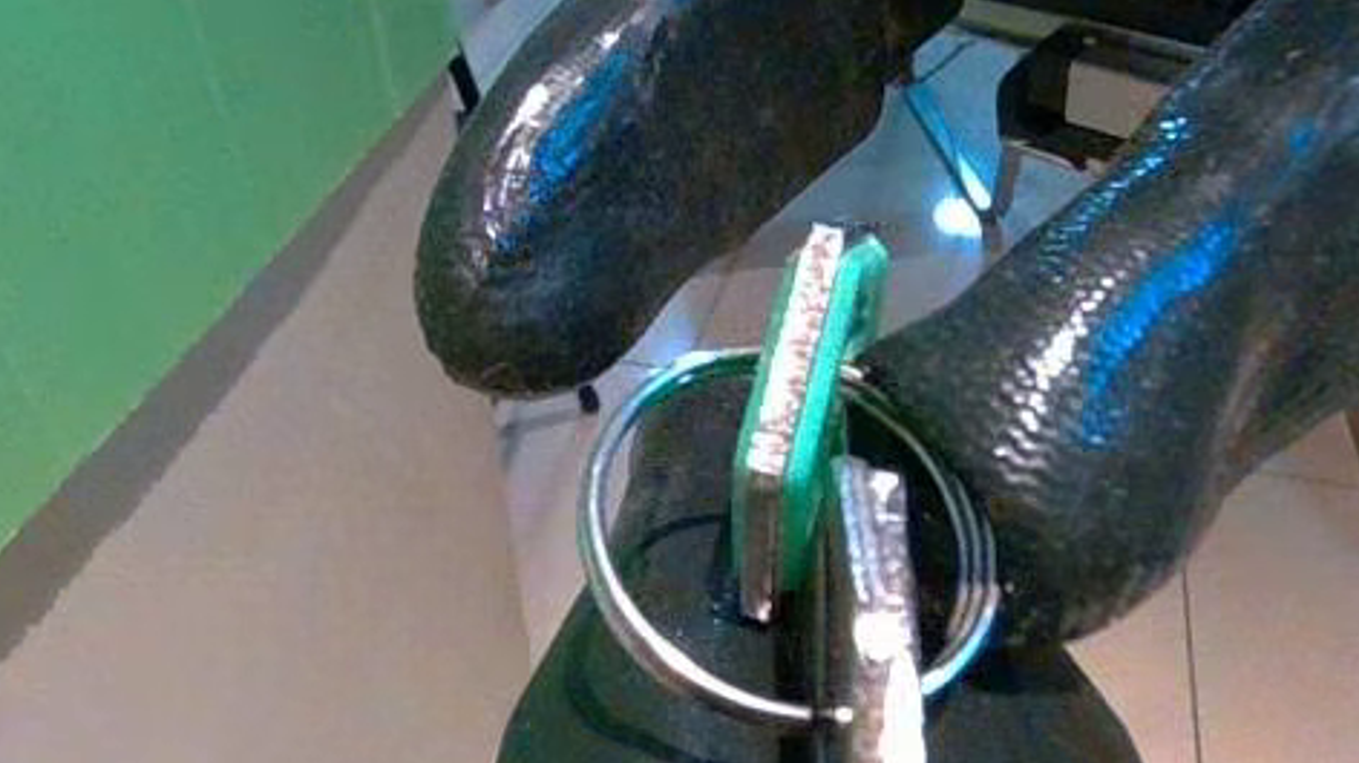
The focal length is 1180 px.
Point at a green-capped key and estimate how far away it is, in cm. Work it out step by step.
Pixel: (824, 315)
Edges: (742, 610), (847, 233)
Size in the image = sqrt((847 - 742)^2 + (610 - 233)^2) = 391 px
Real size: about 2.4 cm
Depth = focal length * real size / size in the image = 1180 * 2.4 / 391 = 7.2 cm
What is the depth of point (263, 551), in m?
0.516
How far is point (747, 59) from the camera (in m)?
0.098
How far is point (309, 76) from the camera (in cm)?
46.8
